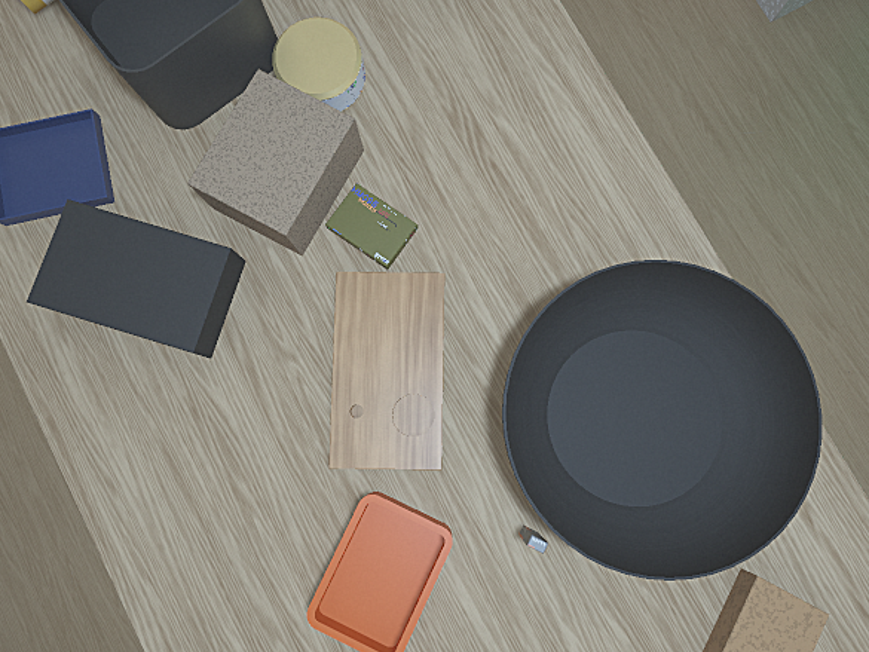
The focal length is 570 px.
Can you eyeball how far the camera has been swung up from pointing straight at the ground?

11°.

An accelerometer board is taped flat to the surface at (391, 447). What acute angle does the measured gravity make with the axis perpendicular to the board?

0°.

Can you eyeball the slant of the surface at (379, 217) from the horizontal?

0°.

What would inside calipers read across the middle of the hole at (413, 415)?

0.04 m.

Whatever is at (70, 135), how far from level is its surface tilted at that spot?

0°.

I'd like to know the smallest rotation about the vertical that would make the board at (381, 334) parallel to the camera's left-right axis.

89°.

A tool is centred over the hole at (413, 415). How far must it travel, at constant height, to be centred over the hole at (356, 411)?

0.05 m.

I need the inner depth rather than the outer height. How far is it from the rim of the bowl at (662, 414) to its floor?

0.07 m.

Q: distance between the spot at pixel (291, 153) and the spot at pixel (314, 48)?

0.12 m.

